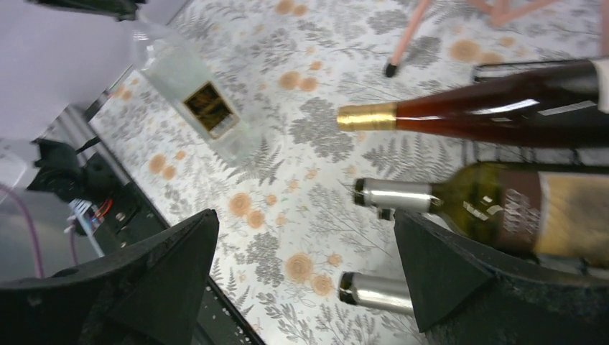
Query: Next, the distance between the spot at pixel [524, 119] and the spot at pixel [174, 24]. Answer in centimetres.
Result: 75.1 cm
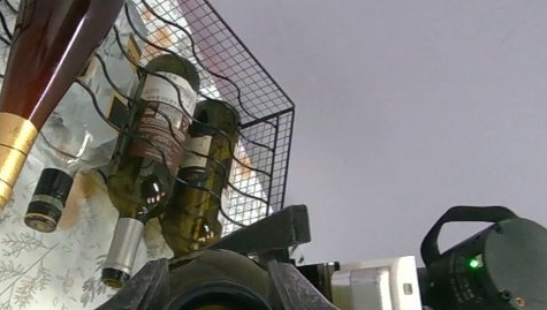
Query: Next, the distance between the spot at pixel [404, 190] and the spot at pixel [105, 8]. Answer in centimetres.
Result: 55.9 cm
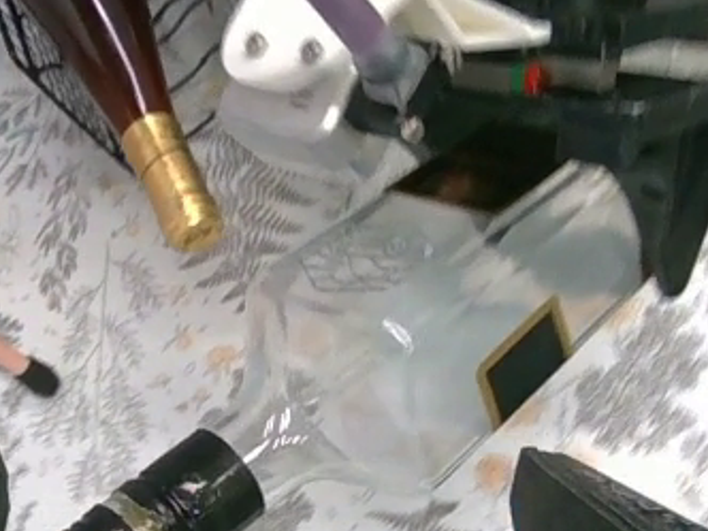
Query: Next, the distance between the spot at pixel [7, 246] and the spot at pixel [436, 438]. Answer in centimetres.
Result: 44.1 cm
